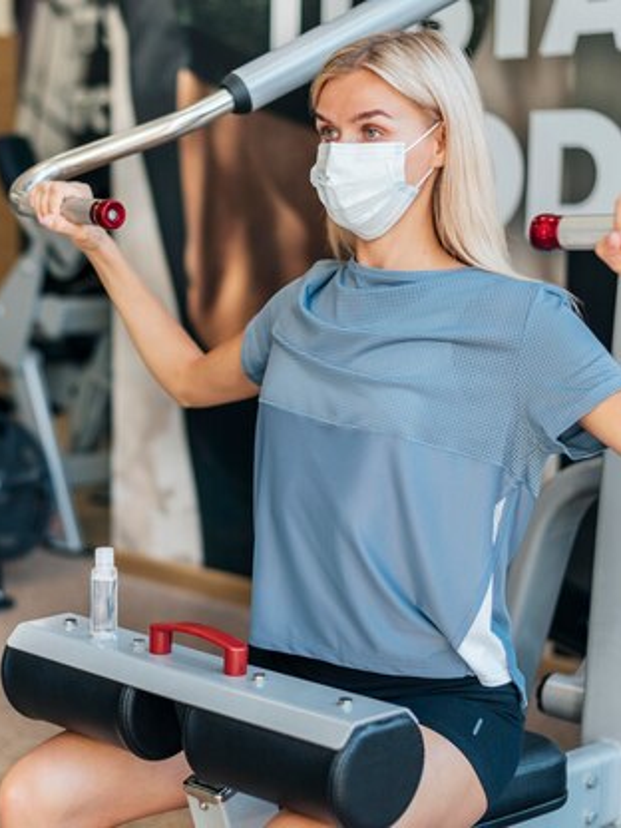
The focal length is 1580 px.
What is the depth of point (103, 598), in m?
1.696
